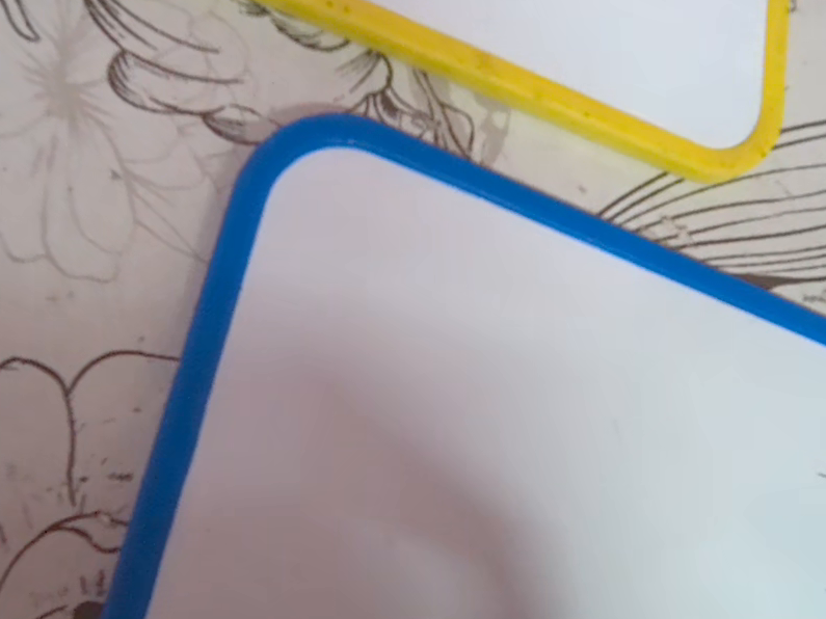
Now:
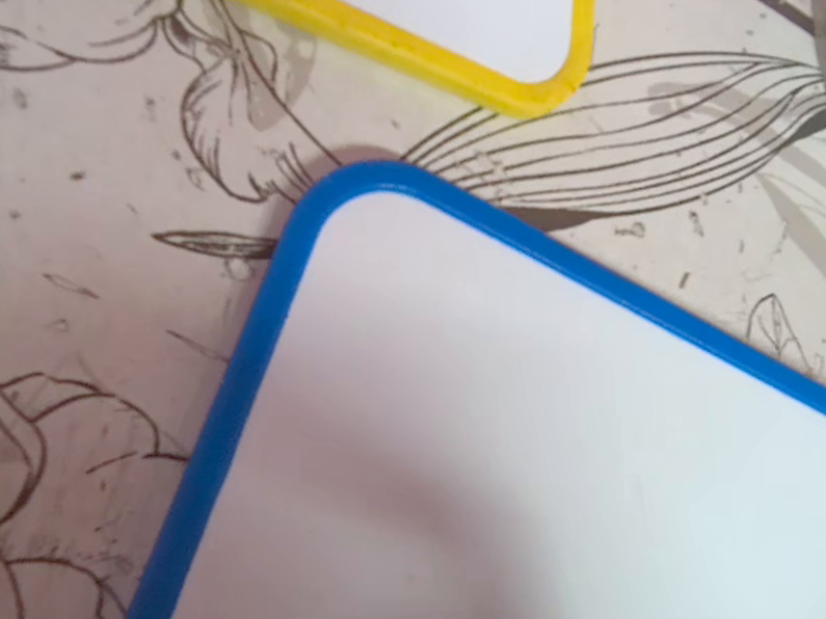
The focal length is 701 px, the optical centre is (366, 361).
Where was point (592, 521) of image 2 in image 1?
[775, 599]
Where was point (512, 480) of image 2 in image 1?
[691, 548]
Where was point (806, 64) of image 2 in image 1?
out of view
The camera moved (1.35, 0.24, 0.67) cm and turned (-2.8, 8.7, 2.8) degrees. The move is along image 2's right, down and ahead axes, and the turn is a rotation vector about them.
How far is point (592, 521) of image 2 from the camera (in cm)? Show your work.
In image 1: (775, 599)
Lens distortion: small, but non-square pixels can throw off triangulation
Depth ≈ 13.6 cm
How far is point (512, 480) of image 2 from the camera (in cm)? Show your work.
In image 1: (691, 548)
Lens distortion: small, but non-square pixels can throw off triangulation
Depth ≈ 13.0 cm
